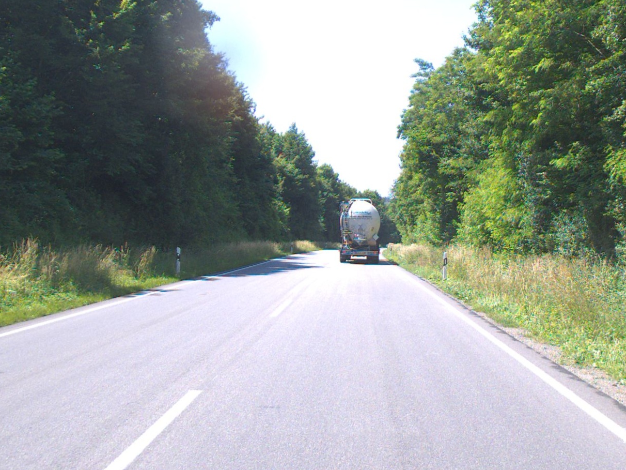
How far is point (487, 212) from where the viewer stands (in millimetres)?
39340

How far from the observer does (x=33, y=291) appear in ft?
61.0

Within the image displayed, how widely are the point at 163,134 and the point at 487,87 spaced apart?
19968mm

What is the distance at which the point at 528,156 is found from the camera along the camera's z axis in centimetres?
3182

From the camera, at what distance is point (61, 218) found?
33.0 m

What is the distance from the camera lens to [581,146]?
2614 cm

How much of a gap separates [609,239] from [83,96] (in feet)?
84.2

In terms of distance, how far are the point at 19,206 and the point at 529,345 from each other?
21926 millimetres

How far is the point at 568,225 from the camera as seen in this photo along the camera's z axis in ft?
88.8

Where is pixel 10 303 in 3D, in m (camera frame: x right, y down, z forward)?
(-6.01, 1.31, 17.15)

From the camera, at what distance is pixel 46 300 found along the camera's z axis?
1850cm

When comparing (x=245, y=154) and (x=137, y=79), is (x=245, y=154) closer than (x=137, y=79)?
No

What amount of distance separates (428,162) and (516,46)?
111 ft

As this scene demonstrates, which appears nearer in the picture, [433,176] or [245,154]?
[433,176]

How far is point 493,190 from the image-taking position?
3758 cm

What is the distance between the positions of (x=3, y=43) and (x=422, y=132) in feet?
108

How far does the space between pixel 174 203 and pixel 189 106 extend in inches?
246

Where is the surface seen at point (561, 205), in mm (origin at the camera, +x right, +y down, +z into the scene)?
(9079, -1026, 29953)

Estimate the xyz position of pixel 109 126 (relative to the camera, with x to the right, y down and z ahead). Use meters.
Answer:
(-8.46, -4.30, 35.70)

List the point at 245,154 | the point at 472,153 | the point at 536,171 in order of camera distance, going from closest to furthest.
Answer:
the point at 536,171
the point at 472,153
the point at 245,154

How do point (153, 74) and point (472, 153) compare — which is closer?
point (153, 74)

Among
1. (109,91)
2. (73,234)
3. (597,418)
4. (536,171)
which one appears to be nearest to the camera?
(597,418)

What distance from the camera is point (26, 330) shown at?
45.2 feet
